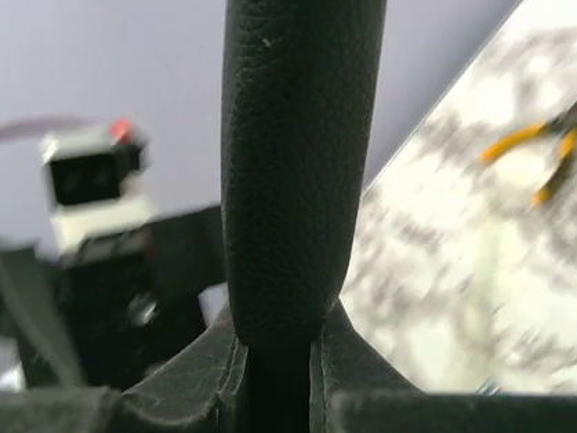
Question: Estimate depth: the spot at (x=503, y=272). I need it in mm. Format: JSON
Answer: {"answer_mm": 526}

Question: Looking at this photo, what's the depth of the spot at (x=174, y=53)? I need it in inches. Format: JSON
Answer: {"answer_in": 26.2}

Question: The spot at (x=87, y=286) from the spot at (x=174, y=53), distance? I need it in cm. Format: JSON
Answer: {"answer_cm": 42.2}

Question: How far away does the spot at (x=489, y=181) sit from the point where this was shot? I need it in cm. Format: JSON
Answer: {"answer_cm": 60.3}

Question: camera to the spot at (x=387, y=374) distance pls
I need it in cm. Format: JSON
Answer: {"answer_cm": 8.3}

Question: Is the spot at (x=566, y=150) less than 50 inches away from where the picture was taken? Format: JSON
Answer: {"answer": true}

